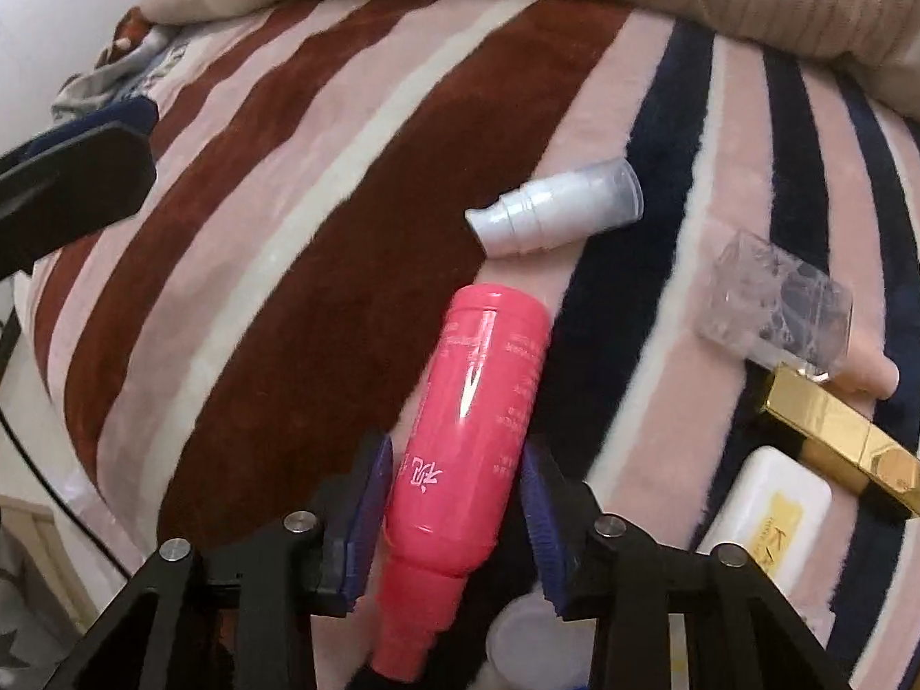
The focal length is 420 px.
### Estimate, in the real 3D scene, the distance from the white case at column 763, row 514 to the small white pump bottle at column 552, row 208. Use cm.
Estimated: 11.8 centimetres.

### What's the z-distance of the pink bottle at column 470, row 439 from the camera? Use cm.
Looks like 10.6 centimetres.

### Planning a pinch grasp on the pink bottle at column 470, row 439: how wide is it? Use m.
0.031 metres

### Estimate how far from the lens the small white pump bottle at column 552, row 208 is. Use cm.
13.5 centimetres or so.

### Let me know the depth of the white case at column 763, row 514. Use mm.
88 millimetres or so.

